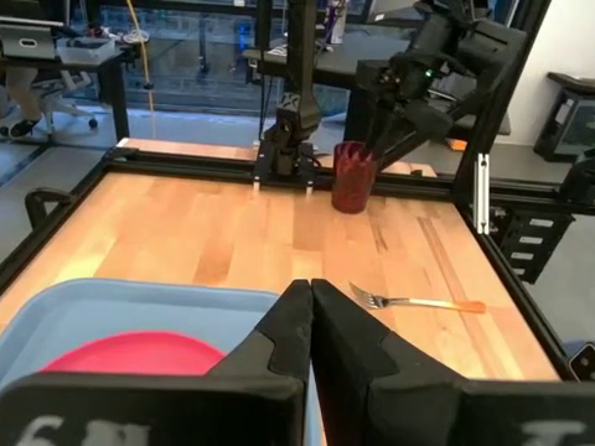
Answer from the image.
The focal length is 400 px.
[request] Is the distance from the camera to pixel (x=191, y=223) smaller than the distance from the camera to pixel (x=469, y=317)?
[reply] No.
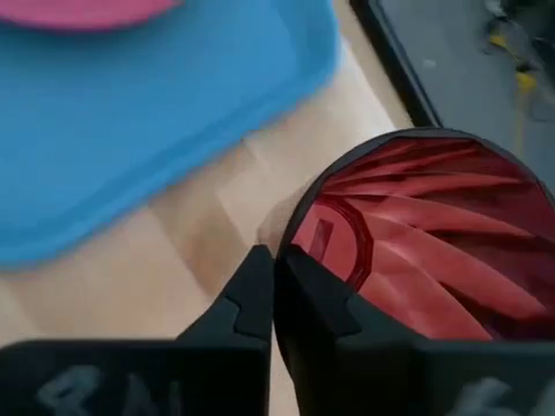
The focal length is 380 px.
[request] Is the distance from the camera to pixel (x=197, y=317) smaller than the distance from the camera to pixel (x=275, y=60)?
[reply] Yes.
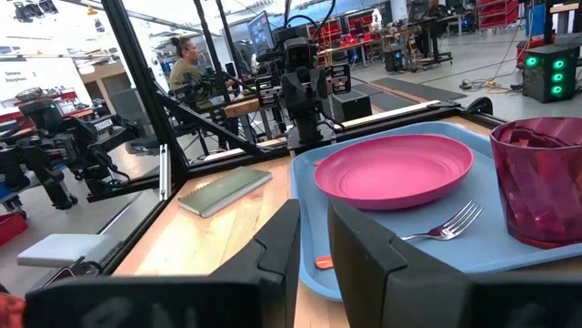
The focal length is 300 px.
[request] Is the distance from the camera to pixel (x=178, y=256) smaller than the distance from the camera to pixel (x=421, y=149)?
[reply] Yes.
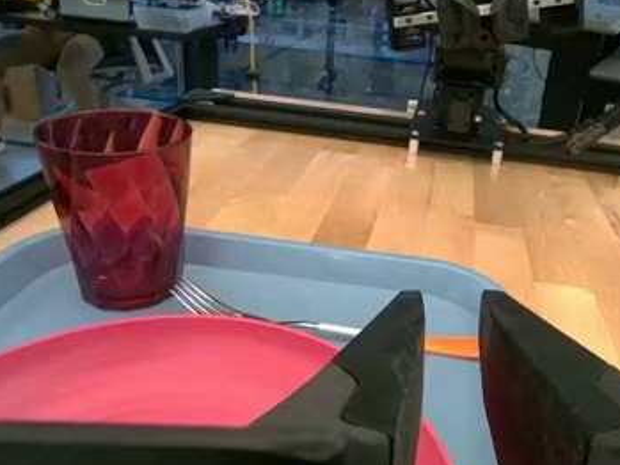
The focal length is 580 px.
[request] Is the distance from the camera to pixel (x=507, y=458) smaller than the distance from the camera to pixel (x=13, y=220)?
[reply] Yes.
